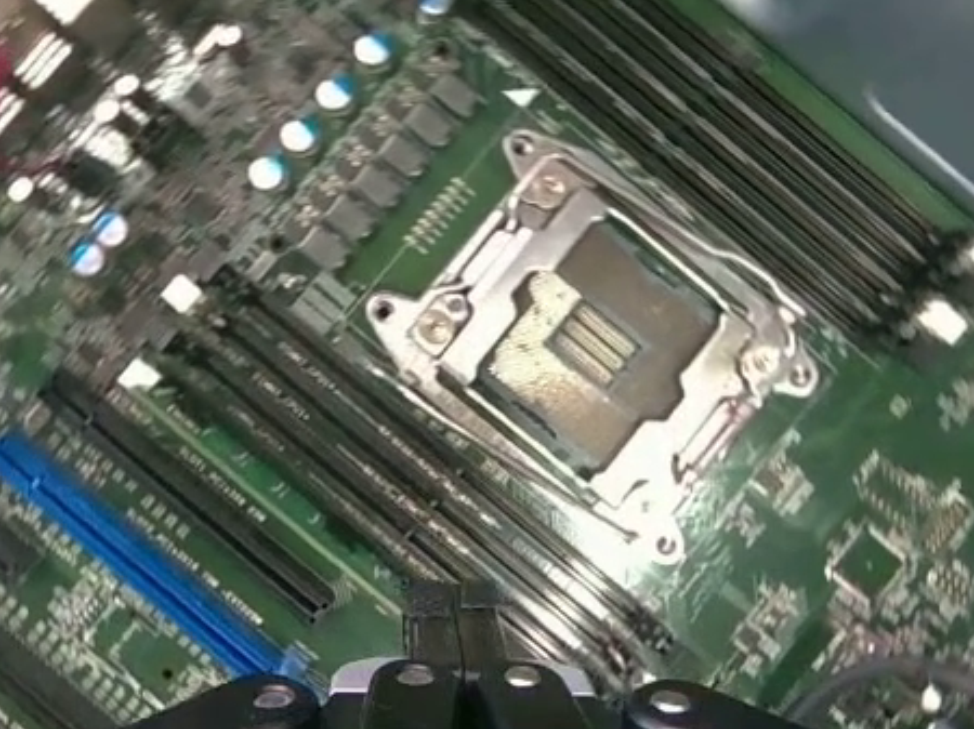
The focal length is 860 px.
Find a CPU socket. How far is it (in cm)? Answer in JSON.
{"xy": [594, 327], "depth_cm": 21.8}
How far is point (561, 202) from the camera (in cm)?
21.6
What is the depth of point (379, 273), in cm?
22.0
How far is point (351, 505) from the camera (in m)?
0.217
